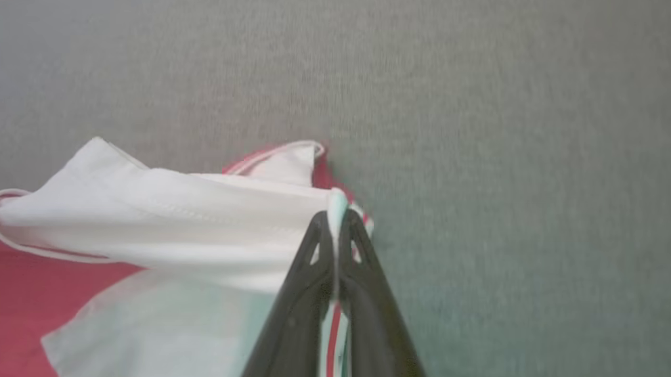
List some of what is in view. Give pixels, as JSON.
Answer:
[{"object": "white sleeve", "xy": [167, 214]}]

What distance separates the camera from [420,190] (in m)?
0.18

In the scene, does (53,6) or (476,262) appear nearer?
(476,262)

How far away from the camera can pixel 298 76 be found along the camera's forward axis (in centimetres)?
21.4

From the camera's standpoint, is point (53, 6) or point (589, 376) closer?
point (589, 376)

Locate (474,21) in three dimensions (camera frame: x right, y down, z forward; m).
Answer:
(0.088, -0.106, 0.211)

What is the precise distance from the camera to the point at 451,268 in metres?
0.17

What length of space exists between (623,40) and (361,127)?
16.5 centimetres

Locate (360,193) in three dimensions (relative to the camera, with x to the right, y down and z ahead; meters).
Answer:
(0.014, 0.003, 0.183)

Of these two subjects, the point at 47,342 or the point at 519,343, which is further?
the point at 47,342

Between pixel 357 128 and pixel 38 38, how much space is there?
0.30m

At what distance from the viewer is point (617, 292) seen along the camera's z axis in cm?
15.3

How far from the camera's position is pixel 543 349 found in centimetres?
15.1

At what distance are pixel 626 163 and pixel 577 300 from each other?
0.252 ft

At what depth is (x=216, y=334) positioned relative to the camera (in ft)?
0.55

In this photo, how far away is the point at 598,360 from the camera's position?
14.6 centimetres

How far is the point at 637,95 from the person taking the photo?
181 mm

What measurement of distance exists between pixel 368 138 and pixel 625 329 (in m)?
0.15
